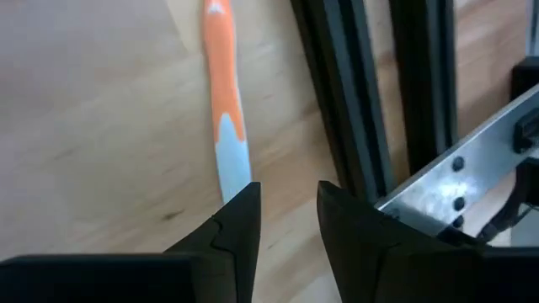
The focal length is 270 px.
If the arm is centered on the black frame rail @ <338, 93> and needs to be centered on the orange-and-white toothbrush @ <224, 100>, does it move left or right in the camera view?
left
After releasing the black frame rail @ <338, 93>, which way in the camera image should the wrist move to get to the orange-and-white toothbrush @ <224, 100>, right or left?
left
